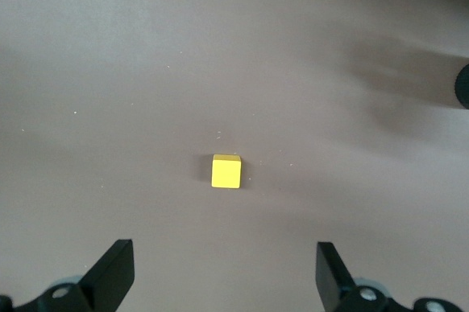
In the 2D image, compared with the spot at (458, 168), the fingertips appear lower.
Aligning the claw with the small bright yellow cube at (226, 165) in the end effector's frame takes 1.0 inches left and 1.4 inches down.
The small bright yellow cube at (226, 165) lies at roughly 21.5 inches from the camera.
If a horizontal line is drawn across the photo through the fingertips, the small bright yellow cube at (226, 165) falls above it.
